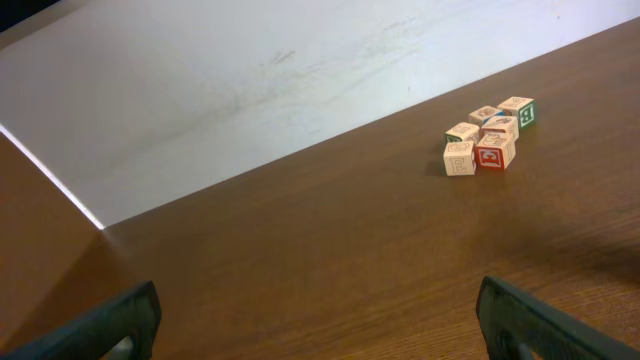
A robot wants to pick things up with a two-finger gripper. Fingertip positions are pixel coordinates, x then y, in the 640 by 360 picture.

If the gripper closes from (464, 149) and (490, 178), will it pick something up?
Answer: No

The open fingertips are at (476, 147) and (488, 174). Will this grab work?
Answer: No

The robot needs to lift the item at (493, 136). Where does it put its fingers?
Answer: [[442, 169], [519, 160]]

